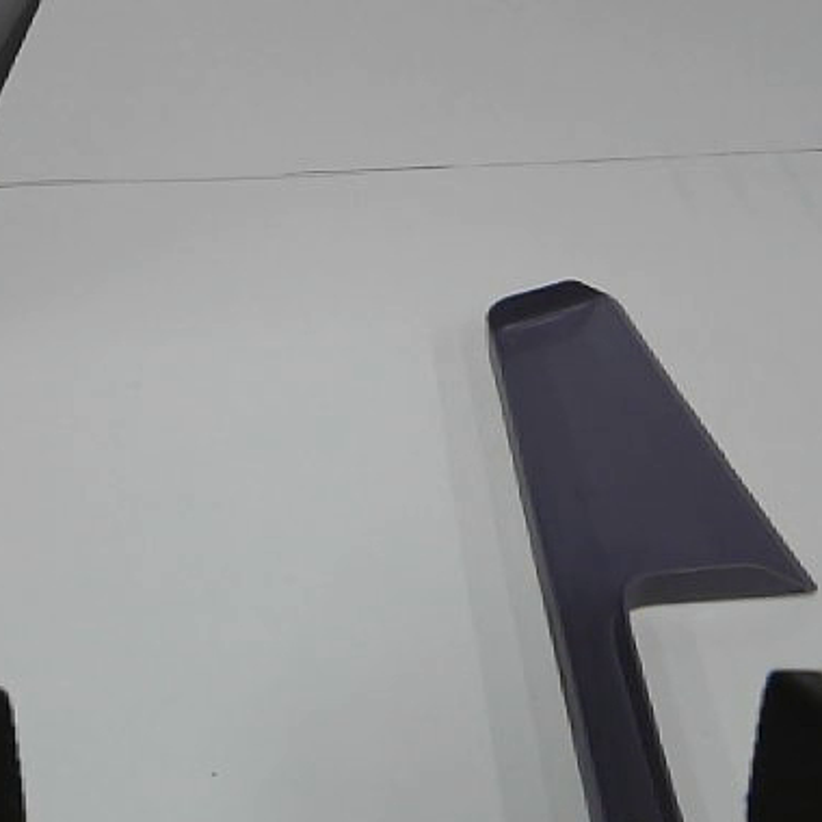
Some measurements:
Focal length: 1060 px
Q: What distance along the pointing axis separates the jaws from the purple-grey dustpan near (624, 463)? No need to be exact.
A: Around 0.38 m
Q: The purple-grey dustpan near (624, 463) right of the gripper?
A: Yes
